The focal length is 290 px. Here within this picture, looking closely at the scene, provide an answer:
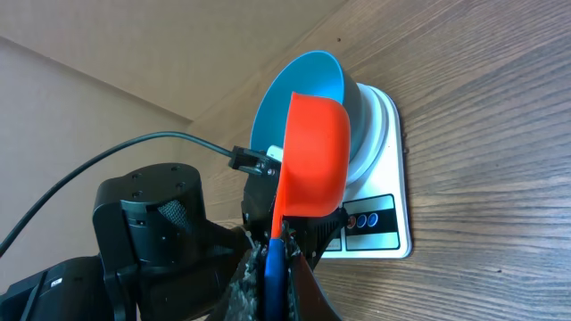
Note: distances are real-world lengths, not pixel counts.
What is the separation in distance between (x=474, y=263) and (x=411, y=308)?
0.071 metres

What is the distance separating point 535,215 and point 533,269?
4.0cm

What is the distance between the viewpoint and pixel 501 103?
26.2 cm

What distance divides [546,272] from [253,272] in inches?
9.49

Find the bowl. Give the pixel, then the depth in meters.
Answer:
[307, 80], 0.387 meters

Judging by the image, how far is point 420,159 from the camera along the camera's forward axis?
0.308 metres

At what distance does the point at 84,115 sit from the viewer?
834 millimetres

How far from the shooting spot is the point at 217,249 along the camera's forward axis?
0.753ft

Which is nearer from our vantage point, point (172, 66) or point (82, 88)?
point (172, 66)

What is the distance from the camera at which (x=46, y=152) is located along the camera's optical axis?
783 mm

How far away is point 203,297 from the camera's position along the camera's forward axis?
22.1 cm

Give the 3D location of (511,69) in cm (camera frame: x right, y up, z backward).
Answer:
(21.0, 8.2, -26.4)

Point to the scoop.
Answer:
[311, 152]

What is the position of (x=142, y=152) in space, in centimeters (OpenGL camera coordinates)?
(-45.4, 2.3, -93.2)

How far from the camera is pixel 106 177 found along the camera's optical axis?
34.11 inches

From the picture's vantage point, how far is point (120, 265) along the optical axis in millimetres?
194

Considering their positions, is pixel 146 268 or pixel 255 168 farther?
pixel 255 168

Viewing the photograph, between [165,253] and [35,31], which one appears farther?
[35,31]

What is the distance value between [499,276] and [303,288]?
0.780 ft
